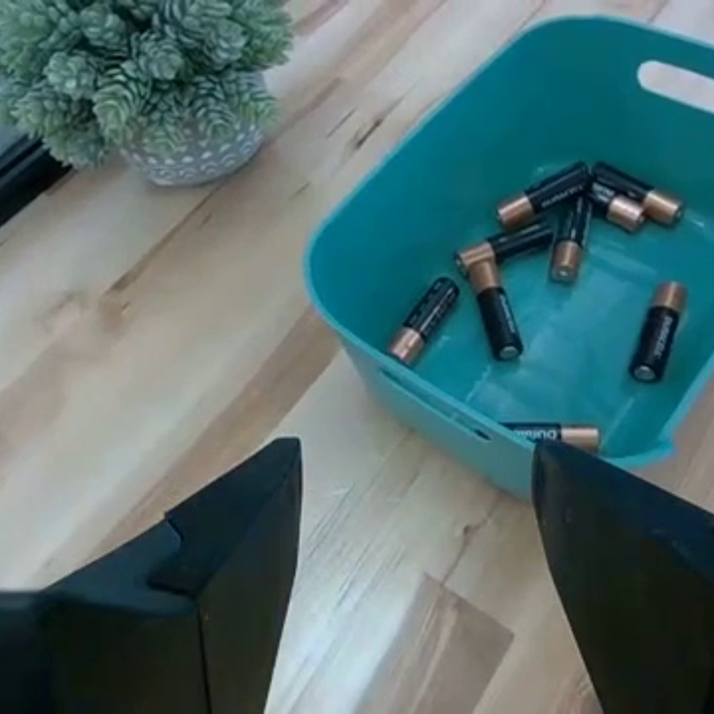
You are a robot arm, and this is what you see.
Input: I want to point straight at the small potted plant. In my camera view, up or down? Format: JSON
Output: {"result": "up"}
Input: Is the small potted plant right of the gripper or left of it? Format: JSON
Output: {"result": "left"}
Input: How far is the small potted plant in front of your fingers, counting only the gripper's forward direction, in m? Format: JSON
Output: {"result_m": 0.213}
